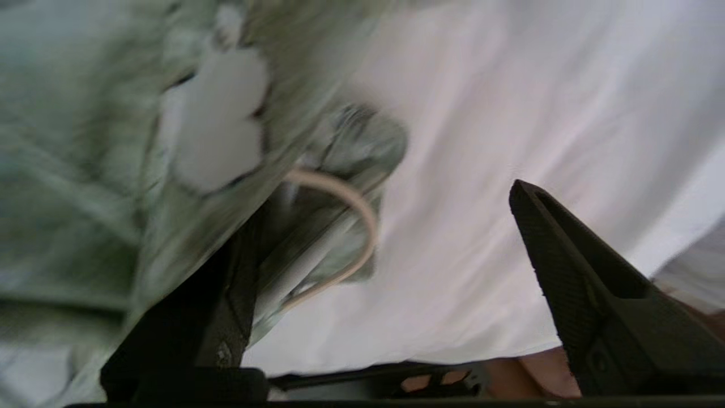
The spot at pixel 450,103 from the spot at pixel 593,108, distance? Answer in centimetres. Number only. -> 5.7
Which is the closer of the two, the spot at pixel 482,17 or the spot at pixel 361,174? -> spot at pixel 482,17
Tell me the distance between the camera and the spot at pixel 450,103. Answer in centimetres. Number only. -> 11.8
Roughly how far is the spot at pixel 457,109 from the spot at pixel 381,103 in the actual scene? Answer in centimetres. Number only. -> 2.6
